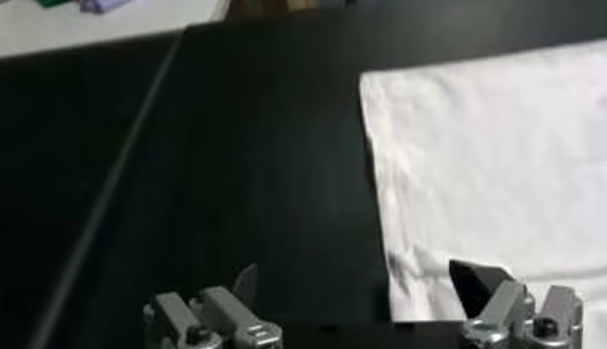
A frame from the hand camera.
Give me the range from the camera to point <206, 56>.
61.0 centimetres

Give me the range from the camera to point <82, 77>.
63.0 centimetres

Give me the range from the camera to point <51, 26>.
77.8 centimetres

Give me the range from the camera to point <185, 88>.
56.6 centimetres

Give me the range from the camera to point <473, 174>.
38.7 centimetres

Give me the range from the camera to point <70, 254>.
41.3 centimetres

